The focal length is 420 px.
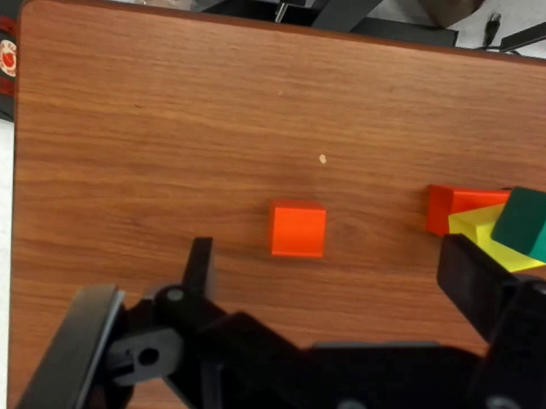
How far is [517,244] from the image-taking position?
0.192m

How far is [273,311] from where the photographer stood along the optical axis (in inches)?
11.43

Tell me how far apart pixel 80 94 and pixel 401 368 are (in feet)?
0.809

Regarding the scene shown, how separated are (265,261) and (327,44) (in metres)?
0.146

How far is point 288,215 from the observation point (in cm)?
25.5

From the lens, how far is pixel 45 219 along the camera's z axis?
0.269m

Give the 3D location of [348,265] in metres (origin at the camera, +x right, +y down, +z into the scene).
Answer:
(0.052, 0.042, 0.288)

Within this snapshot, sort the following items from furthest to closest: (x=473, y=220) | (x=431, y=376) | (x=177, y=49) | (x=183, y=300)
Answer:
(x=177, y=49), (x=473, y=220), (x=183, y=300), (x=431, y=376)

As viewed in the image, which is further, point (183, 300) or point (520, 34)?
point (520, 34)

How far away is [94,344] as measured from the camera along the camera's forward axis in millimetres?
92

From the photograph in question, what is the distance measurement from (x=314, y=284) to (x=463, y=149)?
13.4cm

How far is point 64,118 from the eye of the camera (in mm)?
260

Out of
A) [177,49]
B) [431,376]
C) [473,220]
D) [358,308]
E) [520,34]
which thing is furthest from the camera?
[520,34]

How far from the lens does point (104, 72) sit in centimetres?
25.7

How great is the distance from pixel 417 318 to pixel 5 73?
36.79 inches

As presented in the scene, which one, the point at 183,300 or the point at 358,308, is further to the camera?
the point at 358,308

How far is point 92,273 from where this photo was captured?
27.7 centimetres

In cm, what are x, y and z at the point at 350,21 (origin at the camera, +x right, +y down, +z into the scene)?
(13.6, -32.2, 74.2)

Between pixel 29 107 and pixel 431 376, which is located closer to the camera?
pixel 431 376

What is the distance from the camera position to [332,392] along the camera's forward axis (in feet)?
0.239

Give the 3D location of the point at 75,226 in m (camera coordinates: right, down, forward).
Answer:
(-0.130, 0.014, 0.271)

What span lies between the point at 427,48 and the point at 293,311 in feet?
0.639

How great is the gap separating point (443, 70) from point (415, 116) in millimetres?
33
